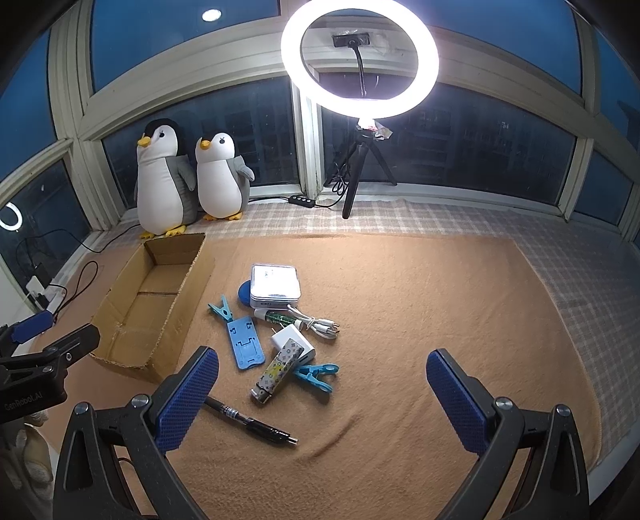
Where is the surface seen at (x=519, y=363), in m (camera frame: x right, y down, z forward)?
(0.278, 0.121, 0.248)

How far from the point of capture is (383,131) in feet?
1.459

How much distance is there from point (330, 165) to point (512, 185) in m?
0.560

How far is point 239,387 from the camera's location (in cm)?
26.7

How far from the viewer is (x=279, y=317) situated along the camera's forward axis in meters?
0.323

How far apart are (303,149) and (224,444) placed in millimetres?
565

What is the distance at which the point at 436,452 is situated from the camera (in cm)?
19.4

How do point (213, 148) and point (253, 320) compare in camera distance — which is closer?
point (253, 320)

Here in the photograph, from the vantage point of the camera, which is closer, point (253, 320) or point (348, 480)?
point (348, 480)

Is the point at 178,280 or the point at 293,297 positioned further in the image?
the point at 178,280

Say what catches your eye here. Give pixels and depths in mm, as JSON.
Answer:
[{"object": "empty cardboard box", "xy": [132, 320], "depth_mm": 337}, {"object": "blue phone stand", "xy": [245, 341], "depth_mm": 307}, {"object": "black pen", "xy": [250, 421], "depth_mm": 228}, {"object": "patterned lighter", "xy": [276, 369], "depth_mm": 259}, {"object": "white tin", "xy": [275, 282], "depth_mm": 345}, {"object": "tripod", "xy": [360, 88], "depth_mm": 351}]

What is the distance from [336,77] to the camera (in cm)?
37.9

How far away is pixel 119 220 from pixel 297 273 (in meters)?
0.739

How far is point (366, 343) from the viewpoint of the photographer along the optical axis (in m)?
0.304

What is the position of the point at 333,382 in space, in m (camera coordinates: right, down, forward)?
(0.014, 0.122, 0.269)

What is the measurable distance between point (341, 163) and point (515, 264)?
43.0cm

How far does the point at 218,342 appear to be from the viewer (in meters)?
0.314

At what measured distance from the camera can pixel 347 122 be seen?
0.476m
